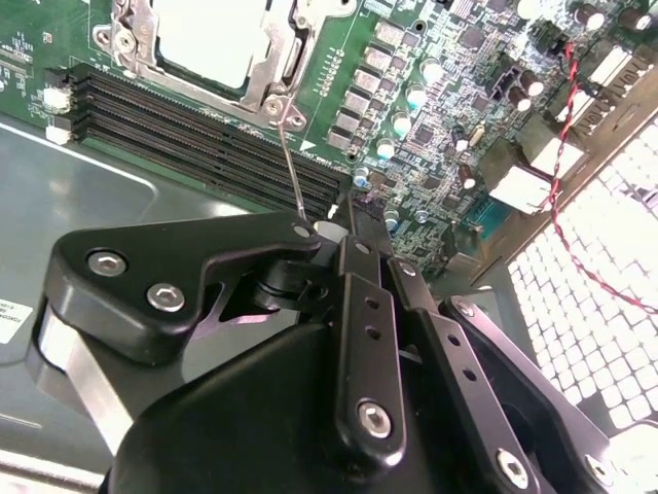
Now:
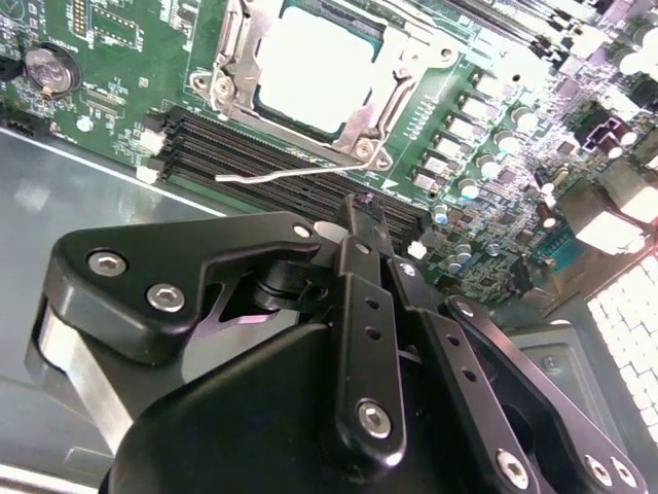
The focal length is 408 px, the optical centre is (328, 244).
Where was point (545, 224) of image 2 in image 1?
[465, 186]
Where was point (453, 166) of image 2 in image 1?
[368, 124]
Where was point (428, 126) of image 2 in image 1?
[337, 81]
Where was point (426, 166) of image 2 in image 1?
[338, 124]
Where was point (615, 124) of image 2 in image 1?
[518, 72]
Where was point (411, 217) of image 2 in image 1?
[332, 181]
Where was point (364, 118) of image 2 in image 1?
[268, 72]
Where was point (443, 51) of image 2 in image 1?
[341, 1]
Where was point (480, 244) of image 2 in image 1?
[408, 210]
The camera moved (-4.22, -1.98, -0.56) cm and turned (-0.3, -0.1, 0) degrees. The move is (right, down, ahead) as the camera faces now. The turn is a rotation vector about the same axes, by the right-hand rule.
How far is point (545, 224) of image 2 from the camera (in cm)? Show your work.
Same point in image 1: (465, 186)
Lens distortion: small
Without the rotation = (465, 186) rotated by (0.3, 0.1, 0) degrees = (466, 184)
Disparity in x = 466 - 545 = -79 px
Pixels from centre = 466 - 328 = 138 px
Depth = (focal length × move right - pixels from centre × move ahead) / disparity = (408 × (-4.22) - 138 × (-0.56)) / (-79) = (-1721.76 - (-77.28)) / (-79) = -1644.48 / (-79) = 20.8 cm
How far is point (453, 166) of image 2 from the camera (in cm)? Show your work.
Same point in image 1: (368, 124)
Lens distortion: small
Without the rotation = (368, 124) rotated by (0.3, 0.1, 0) degrees = (369, 122)
Disparity in x = 369 - 453 = -84 px
Pixels from centre = 369 - 328 = 41 px
Depth = (focal length × move right - pixels from centre × move ahead) / disparity = (408 × (-4.22) - 41 × (-0.56)) / (-84) = (-1721.76 - (-22.96)) / (-84) = -1698.8 / (-84) = 20.2 cm
